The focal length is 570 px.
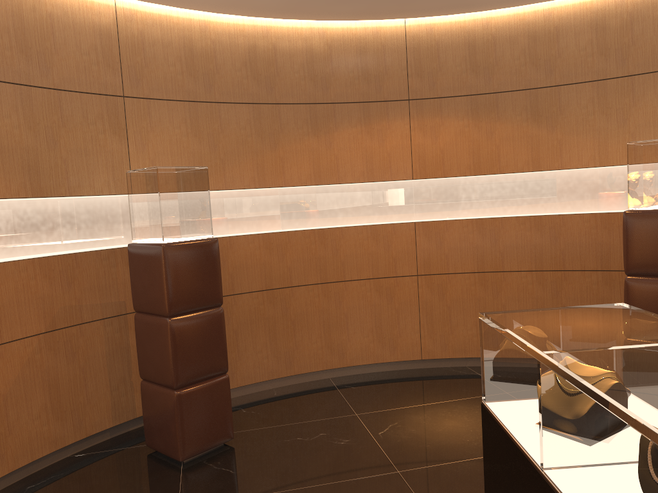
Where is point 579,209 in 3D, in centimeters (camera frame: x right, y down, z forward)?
(225, -33, 511)

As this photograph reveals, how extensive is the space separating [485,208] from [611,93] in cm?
143

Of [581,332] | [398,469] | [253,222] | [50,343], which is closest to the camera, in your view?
[581,332]

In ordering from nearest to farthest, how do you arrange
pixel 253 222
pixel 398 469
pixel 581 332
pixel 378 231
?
pixel 581 332 → pixel 398 469 → pixel 253 222 → pixel 378 231

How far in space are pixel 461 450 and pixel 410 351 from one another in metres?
1.79

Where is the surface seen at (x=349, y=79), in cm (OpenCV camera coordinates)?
(19, -155, 528)

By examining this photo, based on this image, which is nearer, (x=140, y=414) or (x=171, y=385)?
(x=171, y=385)

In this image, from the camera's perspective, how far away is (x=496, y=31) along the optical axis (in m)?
5.19

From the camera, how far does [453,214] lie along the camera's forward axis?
5418 mm

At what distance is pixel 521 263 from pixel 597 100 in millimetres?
1572

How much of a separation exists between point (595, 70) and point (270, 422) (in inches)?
159

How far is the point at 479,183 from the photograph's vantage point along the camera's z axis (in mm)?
5359

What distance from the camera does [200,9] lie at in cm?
462

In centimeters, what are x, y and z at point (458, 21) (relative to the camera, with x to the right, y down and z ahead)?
(119, -208, 525)

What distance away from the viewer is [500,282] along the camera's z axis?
213 inches

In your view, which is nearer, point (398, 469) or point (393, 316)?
point (398, 469)

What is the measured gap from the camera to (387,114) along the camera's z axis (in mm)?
5347

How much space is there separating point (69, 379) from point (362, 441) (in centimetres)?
212

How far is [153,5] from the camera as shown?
4509mm

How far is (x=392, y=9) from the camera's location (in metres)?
4.92

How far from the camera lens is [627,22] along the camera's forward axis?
15.7 feet

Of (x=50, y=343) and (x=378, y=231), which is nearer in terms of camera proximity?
(x=50, y=343)

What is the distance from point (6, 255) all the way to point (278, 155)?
7.76 feet
